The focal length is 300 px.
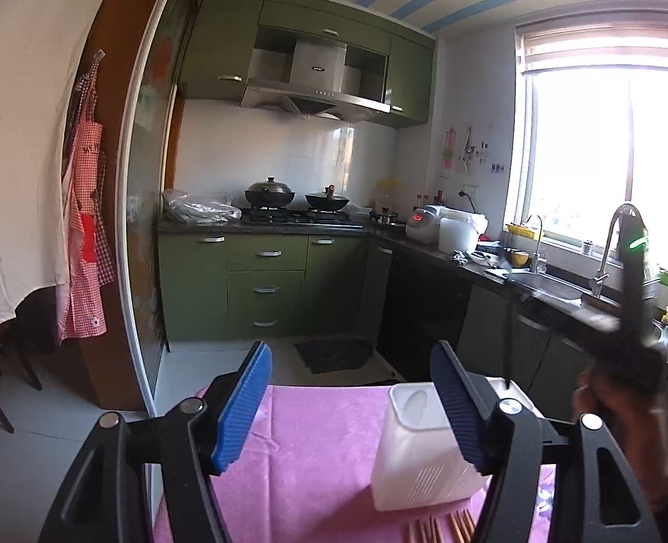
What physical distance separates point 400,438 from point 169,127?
191.2 cm

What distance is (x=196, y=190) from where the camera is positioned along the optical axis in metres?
1.89

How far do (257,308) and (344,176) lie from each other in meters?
1.23

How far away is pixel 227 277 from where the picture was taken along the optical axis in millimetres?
1649

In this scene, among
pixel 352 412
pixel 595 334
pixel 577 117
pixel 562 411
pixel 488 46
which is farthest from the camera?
pixel 488 46

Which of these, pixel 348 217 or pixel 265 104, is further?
pixel 348 217

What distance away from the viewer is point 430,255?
1351mm

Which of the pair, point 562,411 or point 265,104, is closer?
point 562,411

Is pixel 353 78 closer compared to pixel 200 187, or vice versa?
pixel 200 187

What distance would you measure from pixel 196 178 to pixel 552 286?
2189 mm

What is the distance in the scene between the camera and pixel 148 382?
112.6cm

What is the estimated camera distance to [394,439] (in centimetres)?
22.7

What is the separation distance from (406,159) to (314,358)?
1.65m

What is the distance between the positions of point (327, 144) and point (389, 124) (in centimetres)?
55.0

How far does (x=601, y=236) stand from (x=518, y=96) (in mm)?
965

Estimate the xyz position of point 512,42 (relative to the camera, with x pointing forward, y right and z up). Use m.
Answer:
(1.241, 1.117, 1.482)

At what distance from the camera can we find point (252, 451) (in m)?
0.34

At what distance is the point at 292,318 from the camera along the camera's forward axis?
1887 millimetres

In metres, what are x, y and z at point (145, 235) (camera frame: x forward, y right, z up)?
(1.245, -0.921, 0.172)

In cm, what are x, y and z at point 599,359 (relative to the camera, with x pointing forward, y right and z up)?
(13.1, 17.2, -5.8)

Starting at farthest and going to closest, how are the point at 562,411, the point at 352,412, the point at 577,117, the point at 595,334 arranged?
the point at 577,117 → the point at 562,411 → the point at 352,412 → the point at 595,334

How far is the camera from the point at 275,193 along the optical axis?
1775 mm

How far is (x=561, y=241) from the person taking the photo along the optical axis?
1273 millimetres
